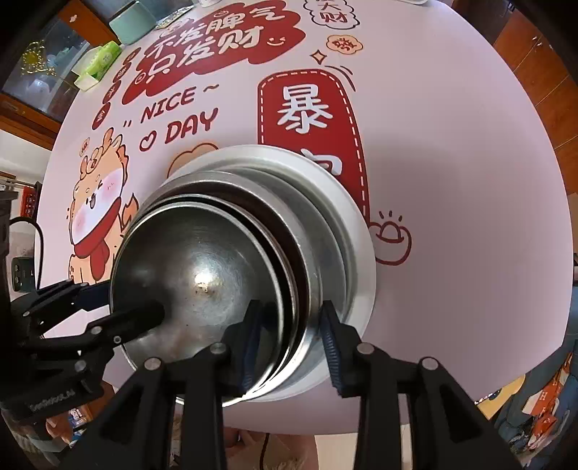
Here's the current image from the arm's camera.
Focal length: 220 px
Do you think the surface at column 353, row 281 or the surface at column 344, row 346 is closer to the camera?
The surface at column 344, row 346 sits closer.
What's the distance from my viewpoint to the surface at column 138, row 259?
4.5 inches from the camera.
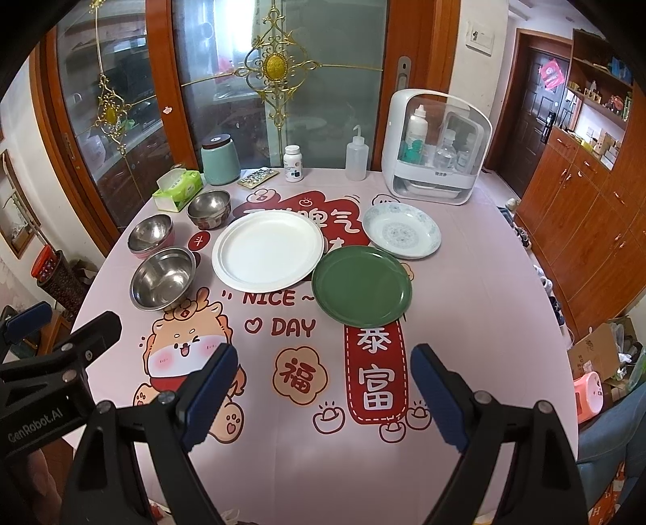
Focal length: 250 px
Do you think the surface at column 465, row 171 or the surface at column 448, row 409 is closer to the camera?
The surface at column 448, row 409 sits closer.
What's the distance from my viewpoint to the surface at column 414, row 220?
21.5 inches from the camera.
